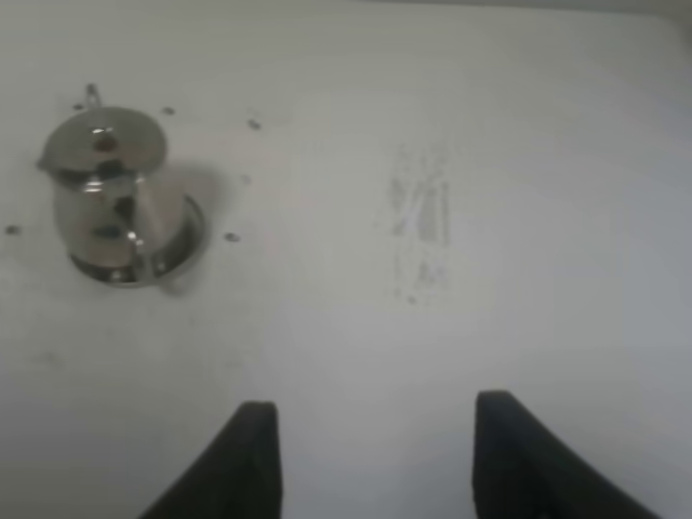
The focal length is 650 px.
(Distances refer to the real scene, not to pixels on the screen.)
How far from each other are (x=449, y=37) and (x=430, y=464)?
1.501ft

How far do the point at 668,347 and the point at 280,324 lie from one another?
25.3 cm

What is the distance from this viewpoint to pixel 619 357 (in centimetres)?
42.1

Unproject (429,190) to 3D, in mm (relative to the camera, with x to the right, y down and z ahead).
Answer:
(68, -58, 519)

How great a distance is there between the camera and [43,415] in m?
0.391

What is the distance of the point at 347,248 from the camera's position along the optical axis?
0.479 metres

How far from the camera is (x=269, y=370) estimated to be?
0.412 meters

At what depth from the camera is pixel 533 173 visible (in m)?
0.534

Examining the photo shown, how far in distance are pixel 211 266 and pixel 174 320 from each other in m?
0.050

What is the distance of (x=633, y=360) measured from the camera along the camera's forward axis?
42.0 centimetres

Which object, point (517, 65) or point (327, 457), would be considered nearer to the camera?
point (327, 457)

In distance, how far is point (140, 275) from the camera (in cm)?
44.5

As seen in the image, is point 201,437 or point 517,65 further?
point 517,65

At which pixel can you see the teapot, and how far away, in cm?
(114, 195), 38.9 cm

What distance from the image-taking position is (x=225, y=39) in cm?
65.5

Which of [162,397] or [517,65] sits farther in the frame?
[517,65]

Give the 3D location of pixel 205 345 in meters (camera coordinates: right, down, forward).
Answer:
(-0.090, 0.053, 0.423)

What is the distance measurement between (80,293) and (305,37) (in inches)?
14.06
